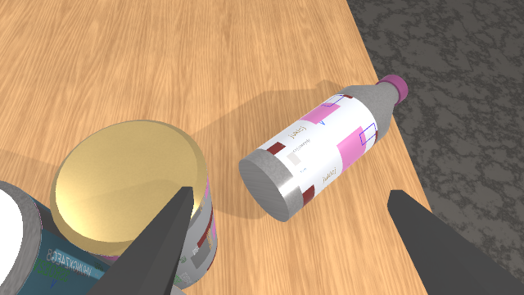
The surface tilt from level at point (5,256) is 0 degrees.
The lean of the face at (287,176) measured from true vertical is 68 degrees.
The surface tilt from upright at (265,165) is 79 degrees.
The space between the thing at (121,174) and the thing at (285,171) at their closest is 0.040 m.
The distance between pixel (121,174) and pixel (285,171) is 0.112 m.
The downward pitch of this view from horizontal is 57 degrees.
